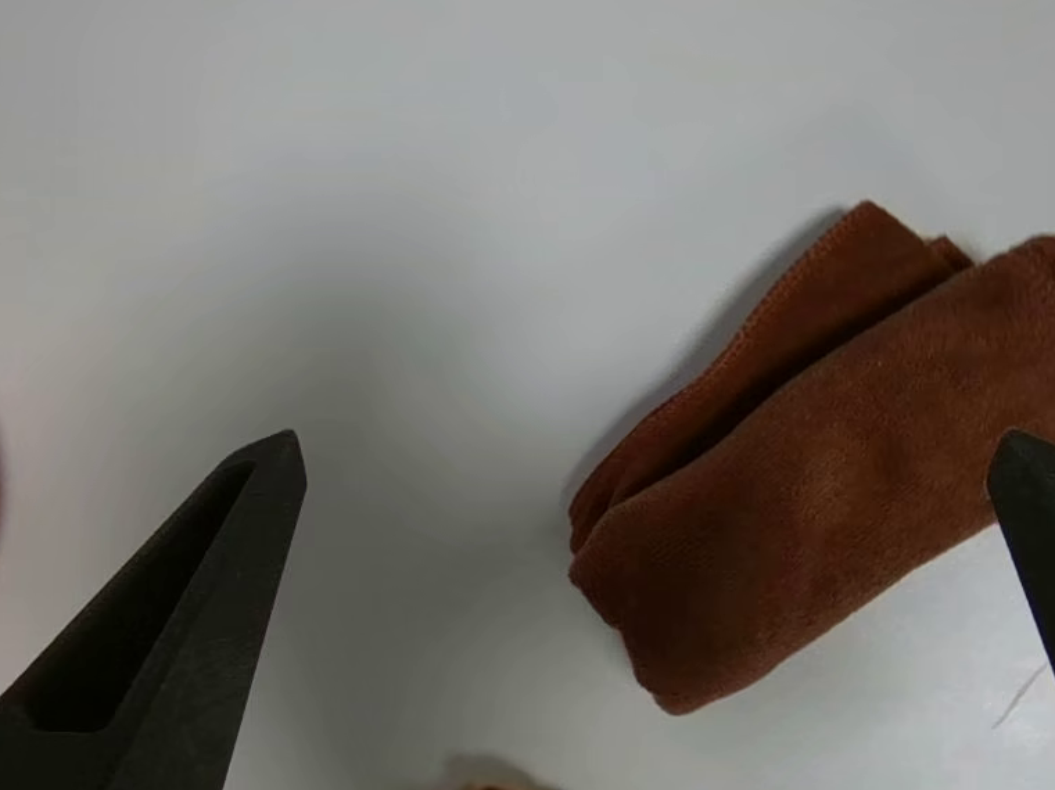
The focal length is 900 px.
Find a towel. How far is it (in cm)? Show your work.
Position in the image: (789, 483)
Edge pixels: (764, 298), (932, 558)
Apparent size = sqrt((932 - 764)^2 + (558 - 298)^2) = 310 px
True size: about 8.4 cm
Distance from the camera = focal length * true size / apparent size = 900 * 8.4 / 310 = 24.4 cm
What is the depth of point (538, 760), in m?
0.285
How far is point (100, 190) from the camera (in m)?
0.324
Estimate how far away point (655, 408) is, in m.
0.285
